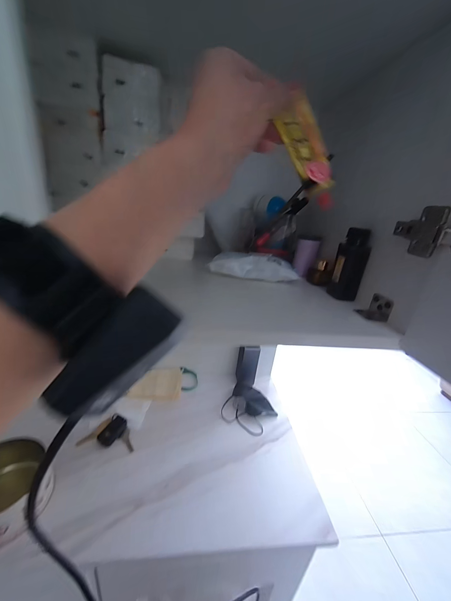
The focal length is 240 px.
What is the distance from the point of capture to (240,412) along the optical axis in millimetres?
596

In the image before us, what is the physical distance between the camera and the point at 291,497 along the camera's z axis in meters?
0.444

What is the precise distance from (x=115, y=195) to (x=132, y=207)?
11 millimetres

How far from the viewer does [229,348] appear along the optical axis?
0.703 meters

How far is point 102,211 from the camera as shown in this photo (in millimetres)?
122

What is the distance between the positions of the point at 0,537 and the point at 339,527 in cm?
154.8

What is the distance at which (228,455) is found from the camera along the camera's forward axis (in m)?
0.507

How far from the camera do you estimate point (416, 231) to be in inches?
10.80

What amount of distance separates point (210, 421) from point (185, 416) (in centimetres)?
6.2

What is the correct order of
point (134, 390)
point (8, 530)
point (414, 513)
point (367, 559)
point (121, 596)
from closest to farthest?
point (8, 530) < point (121, 596) < point (134, 390) < point (367, 559) < point (414, 513)

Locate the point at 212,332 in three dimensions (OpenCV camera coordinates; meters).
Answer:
(-0.038, 0.092, 0.696)

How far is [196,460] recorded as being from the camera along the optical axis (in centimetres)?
49.5

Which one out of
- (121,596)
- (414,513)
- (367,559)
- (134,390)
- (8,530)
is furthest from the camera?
(414,513)

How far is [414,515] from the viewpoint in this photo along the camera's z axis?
4.234 ft

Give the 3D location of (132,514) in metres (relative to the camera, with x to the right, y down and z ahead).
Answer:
(-0.151, 0.347, 0.395)

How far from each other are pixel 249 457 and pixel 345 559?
3.902ft

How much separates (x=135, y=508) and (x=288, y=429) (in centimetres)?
35.1

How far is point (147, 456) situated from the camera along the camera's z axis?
489 mm

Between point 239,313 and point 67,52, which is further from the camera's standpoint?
point 239,313

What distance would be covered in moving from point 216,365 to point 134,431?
10.57 inches

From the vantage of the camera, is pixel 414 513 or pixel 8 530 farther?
pixel 414 513

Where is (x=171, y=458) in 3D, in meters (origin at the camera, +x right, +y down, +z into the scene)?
(-0.110, 0.320, 0.492)

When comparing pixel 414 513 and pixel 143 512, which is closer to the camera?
pixel 143 512
